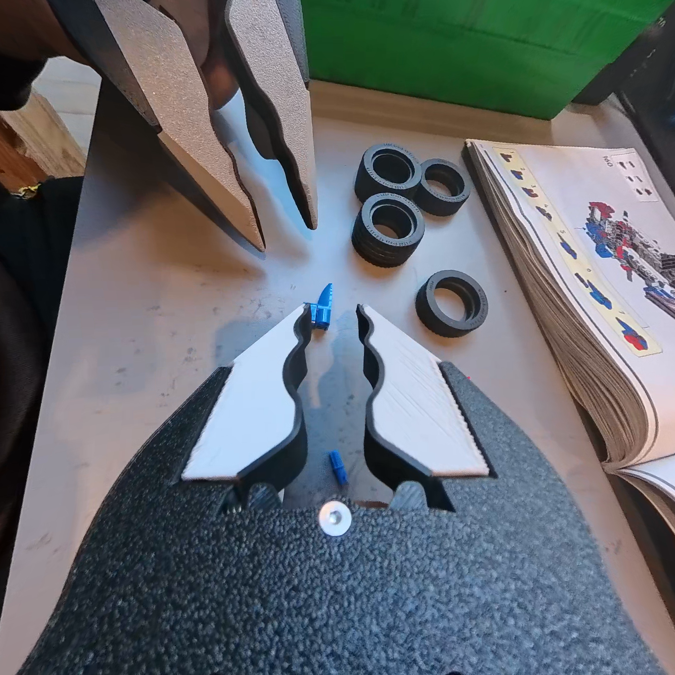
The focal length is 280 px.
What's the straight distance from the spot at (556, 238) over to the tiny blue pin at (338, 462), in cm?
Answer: The tiny blue pin at (338, 462) lies at a distance from the spot at (556, 238) of about 21.0 cm.
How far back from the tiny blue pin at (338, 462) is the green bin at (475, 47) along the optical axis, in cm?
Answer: Depth-wise, the green bin at (475, 47) exceeds the tiny blue pin at (338, 462) by 8.2 cm.
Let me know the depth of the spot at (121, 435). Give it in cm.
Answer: The camera is separated from the spot at (121, 435) by 13.2 cm.
